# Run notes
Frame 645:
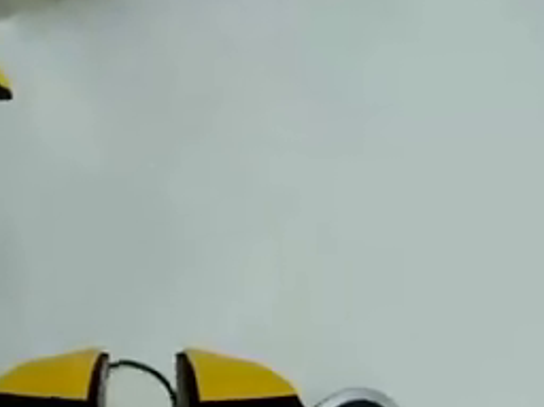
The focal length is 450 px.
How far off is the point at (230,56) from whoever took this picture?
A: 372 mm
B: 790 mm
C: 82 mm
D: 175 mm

A

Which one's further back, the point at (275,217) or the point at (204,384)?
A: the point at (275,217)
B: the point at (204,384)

A

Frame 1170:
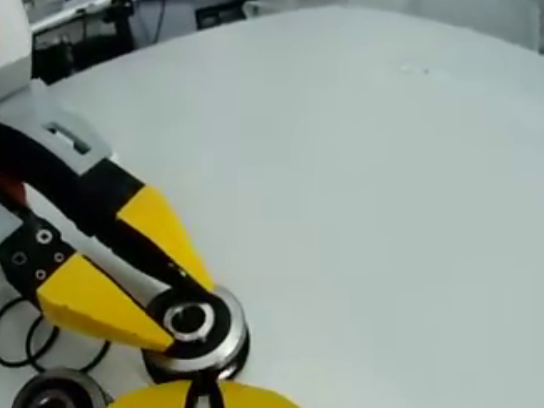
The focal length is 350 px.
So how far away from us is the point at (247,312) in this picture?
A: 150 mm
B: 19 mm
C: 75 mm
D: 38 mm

A

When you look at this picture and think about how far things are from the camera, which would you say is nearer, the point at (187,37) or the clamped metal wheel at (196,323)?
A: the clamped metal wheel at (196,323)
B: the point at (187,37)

A

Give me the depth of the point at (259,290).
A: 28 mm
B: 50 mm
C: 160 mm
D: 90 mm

C

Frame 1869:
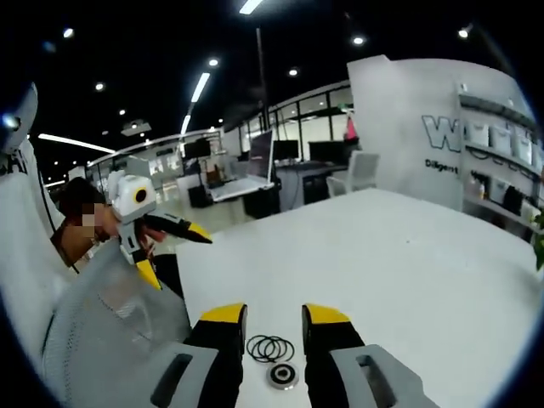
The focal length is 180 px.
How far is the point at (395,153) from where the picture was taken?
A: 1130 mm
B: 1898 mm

B

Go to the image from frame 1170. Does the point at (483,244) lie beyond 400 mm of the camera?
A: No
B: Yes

A

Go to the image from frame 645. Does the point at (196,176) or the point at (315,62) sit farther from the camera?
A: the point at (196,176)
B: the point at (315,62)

B

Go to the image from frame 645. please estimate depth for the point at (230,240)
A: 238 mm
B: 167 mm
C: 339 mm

A

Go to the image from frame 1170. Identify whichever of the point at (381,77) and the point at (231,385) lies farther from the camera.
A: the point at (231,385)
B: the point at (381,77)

B

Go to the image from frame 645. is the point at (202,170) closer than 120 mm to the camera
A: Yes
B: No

B

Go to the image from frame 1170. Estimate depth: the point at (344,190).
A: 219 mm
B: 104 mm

A

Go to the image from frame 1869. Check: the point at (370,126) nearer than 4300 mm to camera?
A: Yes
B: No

A

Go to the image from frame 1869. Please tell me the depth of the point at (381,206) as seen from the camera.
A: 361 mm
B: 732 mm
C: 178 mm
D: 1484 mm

B

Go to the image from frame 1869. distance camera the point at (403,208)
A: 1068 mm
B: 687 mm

B

